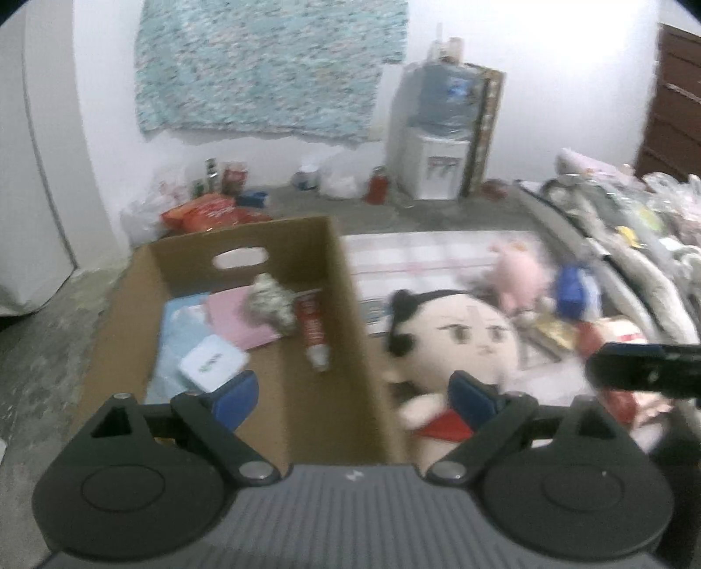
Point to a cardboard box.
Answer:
[346,315]

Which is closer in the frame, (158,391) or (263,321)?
(158,391)

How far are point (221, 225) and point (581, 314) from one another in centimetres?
119.1

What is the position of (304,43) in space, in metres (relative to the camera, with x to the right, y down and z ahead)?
(-0.235, -1.208, 1.197)

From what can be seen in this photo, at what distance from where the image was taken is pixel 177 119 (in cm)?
129.4

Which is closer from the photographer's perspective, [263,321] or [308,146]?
[263,321]

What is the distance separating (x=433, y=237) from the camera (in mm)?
611

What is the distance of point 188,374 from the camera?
0.292 m

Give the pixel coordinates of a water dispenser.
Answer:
(438, 170)

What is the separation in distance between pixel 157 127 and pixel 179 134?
0.430ft

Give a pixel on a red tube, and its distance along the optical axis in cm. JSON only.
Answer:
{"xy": [313, 332], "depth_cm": 41.7}

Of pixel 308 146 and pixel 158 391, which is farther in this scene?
pixel 308 146

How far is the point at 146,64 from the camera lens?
105.2 cm

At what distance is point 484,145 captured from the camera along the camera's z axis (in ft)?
5.132

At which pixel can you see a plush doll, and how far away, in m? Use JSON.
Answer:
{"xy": [460, 346], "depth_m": 0.299}

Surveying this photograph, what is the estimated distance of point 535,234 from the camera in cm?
64.7

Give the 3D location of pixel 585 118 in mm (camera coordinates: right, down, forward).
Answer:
(1587, -1237, 1585)

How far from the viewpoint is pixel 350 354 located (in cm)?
32.9

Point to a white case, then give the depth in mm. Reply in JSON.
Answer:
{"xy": [213, 363], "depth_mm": 307}

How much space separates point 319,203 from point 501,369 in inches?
55.75

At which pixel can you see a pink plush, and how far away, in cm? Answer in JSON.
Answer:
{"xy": [522, 271], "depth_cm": 44.8}

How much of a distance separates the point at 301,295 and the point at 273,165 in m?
1.377

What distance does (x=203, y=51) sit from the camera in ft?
3.625
